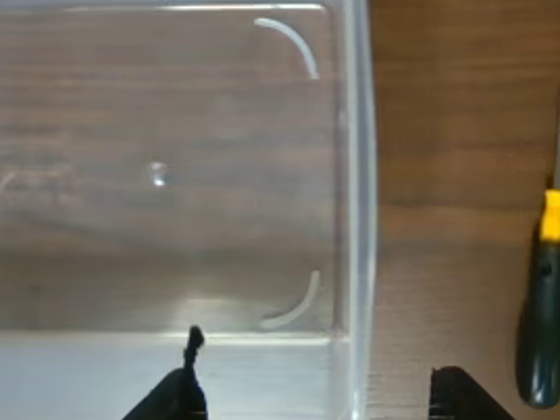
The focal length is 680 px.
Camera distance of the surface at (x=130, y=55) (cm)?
32.1 centimeters.
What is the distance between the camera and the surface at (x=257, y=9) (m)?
0.311 meters.
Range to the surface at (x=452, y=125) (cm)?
30.7 centimeters.
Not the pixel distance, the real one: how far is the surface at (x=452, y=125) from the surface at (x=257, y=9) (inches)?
4.2 inches.
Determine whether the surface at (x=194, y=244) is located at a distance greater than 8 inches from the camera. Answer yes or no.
Yes.
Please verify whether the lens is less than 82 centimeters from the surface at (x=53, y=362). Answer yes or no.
Yes.
